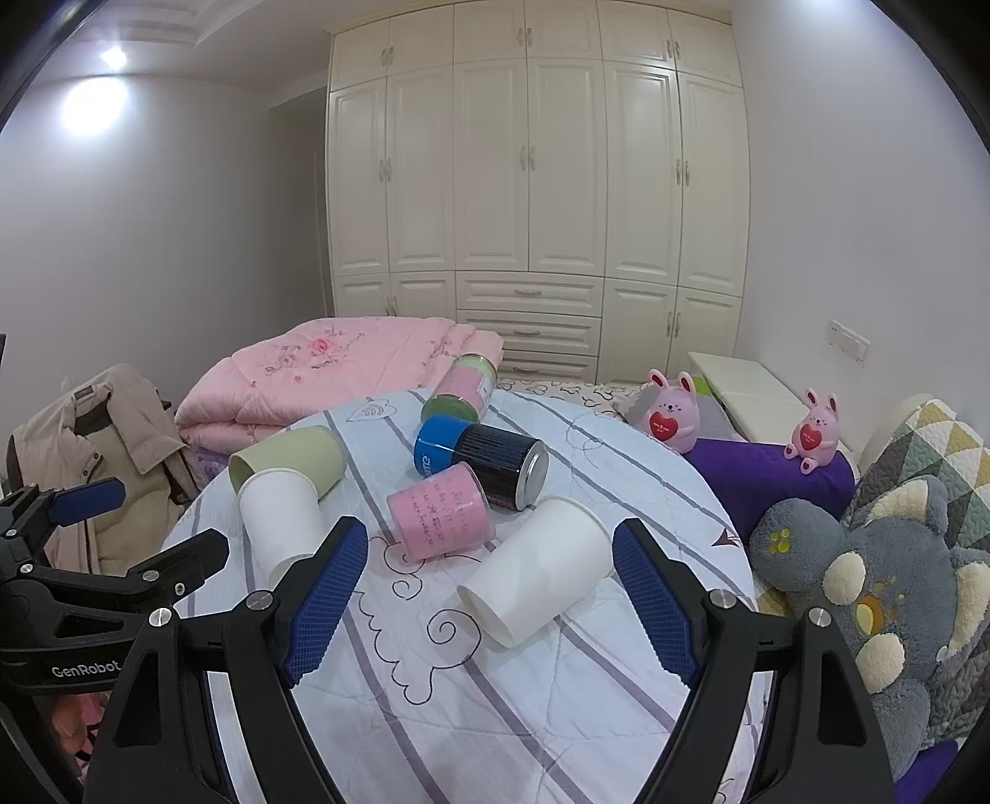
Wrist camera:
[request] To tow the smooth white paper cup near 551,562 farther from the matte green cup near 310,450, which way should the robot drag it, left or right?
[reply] right
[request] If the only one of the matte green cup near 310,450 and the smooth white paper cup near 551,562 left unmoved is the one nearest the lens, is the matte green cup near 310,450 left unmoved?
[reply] no
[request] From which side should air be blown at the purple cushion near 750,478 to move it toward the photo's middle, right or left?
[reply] right
